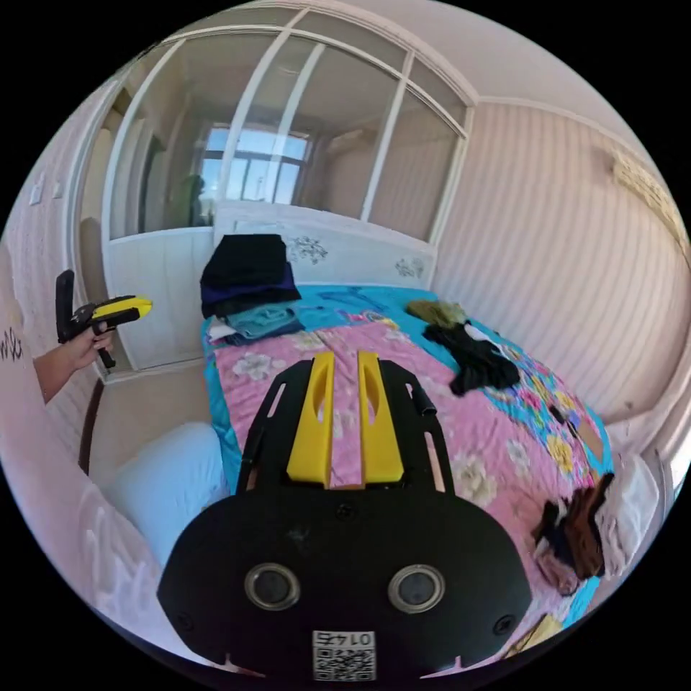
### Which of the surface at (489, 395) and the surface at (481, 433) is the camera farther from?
the surface at (489, 395)

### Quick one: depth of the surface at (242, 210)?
85.3 centimetres

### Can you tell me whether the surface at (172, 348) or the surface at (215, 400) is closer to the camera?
the surface at (215, 400)

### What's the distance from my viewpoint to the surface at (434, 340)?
105.1 centimetres

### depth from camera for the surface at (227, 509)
4.1 centimetres

